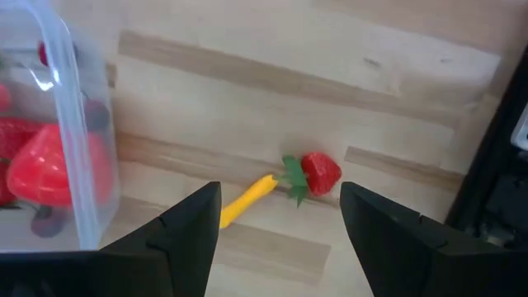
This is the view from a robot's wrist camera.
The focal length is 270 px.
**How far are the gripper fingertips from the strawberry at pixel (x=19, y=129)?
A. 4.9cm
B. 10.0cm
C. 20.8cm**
C

